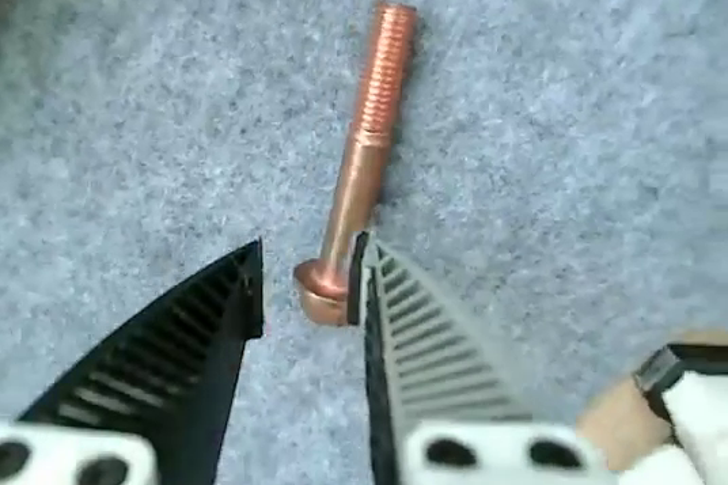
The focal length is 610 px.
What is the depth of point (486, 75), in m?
0.134
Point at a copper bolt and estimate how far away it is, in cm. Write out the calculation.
Pixel: (359, 159)
Opposite edges: (314, 321), (397, 5)
Apparent size = sqrt((397 - 314)^2 + (321 - 5)^2) = 327 px
Physical size: about 7.7 cm
Distance from the camera = focal length * physical size / apparent size = 610 * 7.7 / 327 = 14.4 cm
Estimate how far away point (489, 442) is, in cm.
7.3
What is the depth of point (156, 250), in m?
0.156
